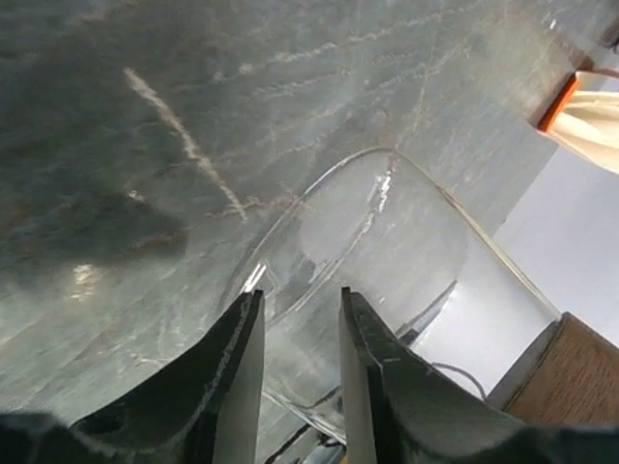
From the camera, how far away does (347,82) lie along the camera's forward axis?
14.6cm

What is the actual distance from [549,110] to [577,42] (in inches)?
3.65

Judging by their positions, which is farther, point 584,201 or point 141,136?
point 584,201

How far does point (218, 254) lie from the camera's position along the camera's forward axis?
15.0 cm

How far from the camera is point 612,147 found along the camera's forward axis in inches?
18.61

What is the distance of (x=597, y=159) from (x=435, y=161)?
10.64 inches

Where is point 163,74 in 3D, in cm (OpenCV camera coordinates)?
(-2.2, -2.4, 9.2)

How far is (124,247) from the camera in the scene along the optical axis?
0.114 m

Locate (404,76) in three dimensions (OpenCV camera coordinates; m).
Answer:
(0.027, -0.045, 0.173)

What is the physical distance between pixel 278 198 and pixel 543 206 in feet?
2.507

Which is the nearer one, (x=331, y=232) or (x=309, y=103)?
(x=309, y=103)

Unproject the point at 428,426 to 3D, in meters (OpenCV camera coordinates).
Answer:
(0.014, 0.022, 0.070)

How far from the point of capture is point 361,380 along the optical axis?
0.316 ft

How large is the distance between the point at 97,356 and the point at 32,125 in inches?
2.78

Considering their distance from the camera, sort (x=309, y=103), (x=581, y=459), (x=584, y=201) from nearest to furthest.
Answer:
(x=581, y=459) → (x=309, y=103) → (x=584, y=201)

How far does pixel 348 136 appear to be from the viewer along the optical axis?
0.170 metres

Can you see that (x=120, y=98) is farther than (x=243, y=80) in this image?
No

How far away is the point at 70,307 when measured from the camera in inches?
4.45

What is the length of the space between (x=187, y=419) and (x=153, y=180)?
0.162 feet

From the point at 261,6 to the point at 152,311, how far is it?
0.247ft

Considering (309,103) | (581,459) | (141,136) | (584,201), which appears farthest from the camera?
(584,201)

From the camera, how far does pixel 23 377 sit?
11.5 cm

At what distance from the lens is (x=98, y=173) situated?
3.73 inches
